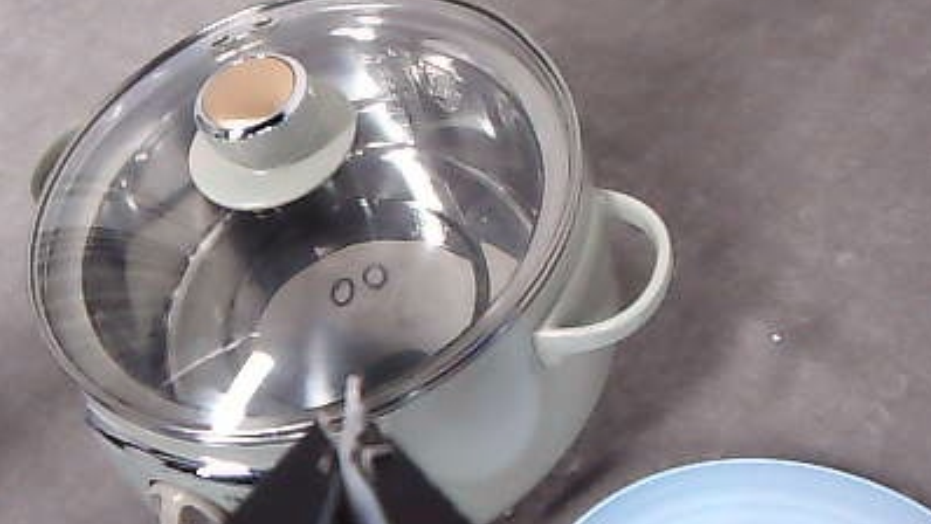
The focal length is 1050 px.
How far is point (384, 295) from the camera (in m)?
0.540
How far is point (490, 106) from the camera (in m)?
0.474
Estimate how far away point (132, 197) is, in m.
0.501
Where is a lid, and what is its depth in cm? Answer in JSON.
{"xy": [424, 136], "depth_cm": 50.9}
